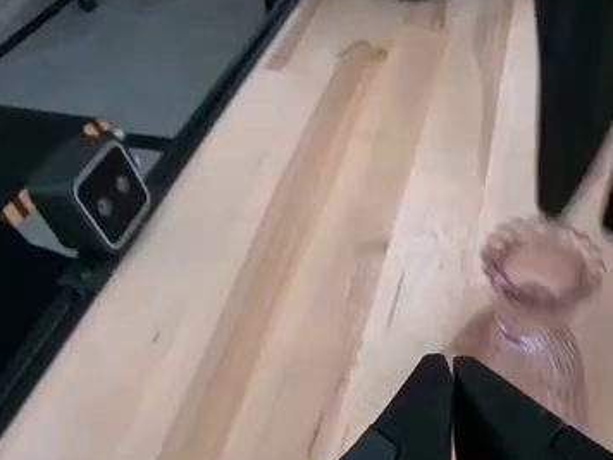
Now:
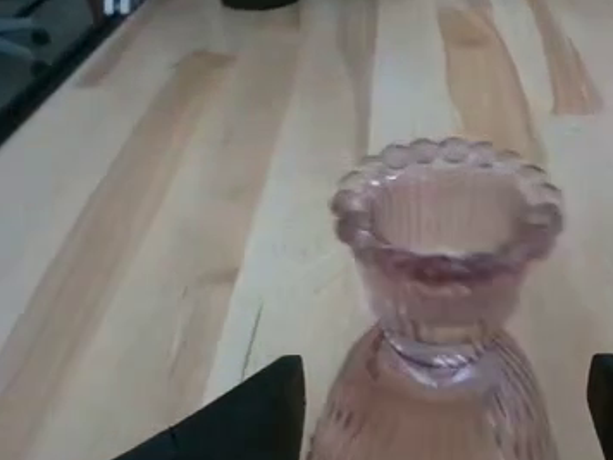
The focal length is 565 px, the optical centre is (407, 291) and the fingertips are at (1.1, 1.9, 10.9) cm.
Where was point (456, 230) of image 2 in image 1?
[546, 277]
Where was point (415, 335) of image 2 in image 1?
[512, 324]
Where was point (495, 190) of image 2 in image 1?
[570, 257]
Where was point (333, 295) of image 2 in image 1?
[452, 271]
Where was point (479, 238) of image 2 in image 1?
[556, 279]
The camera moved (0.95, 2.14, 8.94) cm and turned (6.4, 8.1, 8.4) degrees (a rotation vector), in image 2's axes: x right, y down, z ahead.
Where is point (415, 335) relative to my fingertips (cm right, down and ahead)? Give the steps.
In image 1: (512, 324)
Lens distortion: small
Without the rotation = (512, 324) rotated by (-6.4, -8.1, -8.4) degrees = (440, 377)
Shift in y = 377 - 335 = 42 px
Pixels from centre = 377 - 291 = 86 px
Depth = (focal length · move down - pixels from centre · move ahead) / shift = (565 · 2.14 - 86 · 8.94) / 42 = (1209.1 - 768.84) / 42 = 440.26 / 42 = 10.5 cm
Right of the camera = (x - centre x) · depth / focal length = (415 - 407) · 10.5 / 565 = 0.1 cm
Down from the camera = (y - centre y) · depth / focal length = (335 - 291) · 10.5 / 565 = 0.8 cm
From the fingertips = (right, down, depth) - fingertips = (0.1, 0.8, 10.5) - (1.1, 1.9, 10.9) = (-1.0, -1.1, -0.4) cm
Between the fingers? maybe
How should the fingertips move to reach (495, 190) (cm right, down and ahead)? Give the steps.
In image 1: (570, 257)
Lens distortion: small
Without the rotation = (570, 257) rotated by (-6.4, -8.1, -8.4) degrees = (484, 303)
Shift in y = 303 - 190 = 113 px
Pixels from centre = 303 - 291 = 12 px
Depth = (focal length · move down - pixels from centre · move ahead) / shift = (565 · 2.14 - 12 · 8.94) / 113 = (1209.1 - 107.28) / 113 = 1101.82 / 113 = 9.8 cm
Right of the camera = (x - centre x) · depth / focal length = (495 - 407) · 9.8 / 565 = 1.5 cm
Down from the camera = (y - centre y) · depth / focal length = (190 - 291) · 9.8 / 565 = -1.8 cm
From the fingertips = (right, down, depth) - fingertips = (1.5, -1.8, 9.8) - (1.1, 1.9, 10.9) = (0.4, -3.7, -1.1) cm
Between the fingers? no
